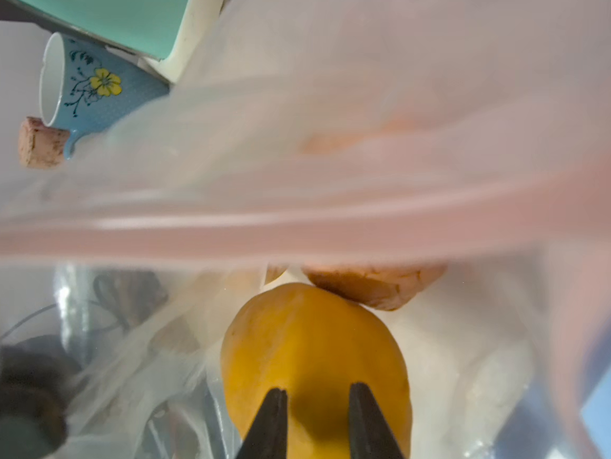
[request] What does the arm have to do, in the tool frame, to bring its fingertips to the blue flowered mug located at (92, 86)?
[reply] Left 208 mm, up 34 mm and forward 271 mm
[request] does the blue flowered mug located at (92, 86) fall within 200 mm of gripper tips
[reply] No
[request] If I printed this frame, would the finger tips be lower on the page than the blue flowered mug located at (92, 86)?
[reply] Yes
